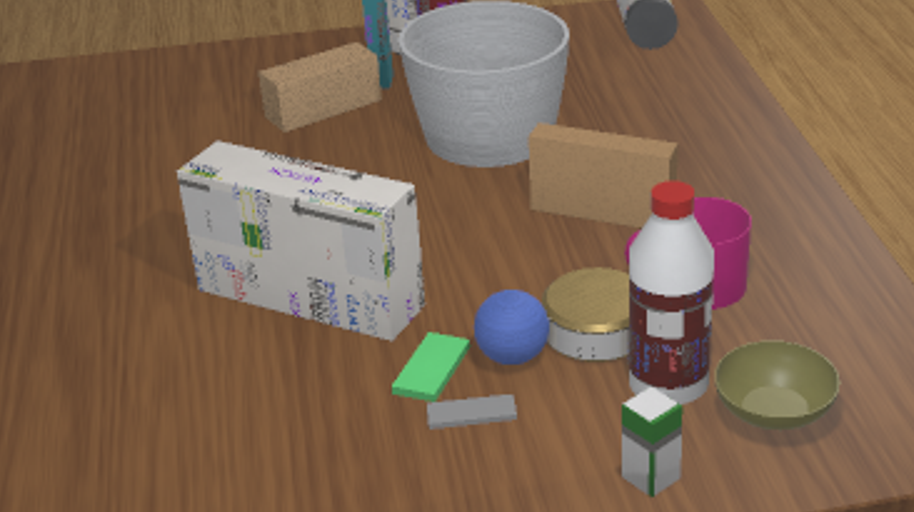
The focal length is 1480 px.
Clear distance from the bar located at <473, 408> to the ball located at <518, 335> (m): 0.03 m
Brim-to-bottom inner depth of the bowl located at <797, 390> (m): 0.03 m
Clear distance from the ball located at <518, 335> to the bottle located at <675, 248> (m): 0.06 m
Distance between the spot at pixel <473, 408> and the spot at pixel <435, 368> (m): 0.05 m
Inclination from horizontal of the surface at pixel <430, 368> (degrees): 1°
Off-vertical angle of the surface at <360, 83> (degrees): 0°
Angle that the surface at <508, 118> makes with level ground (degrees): 80°
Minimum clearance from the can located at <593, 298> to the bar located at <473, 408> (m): 0.06 m
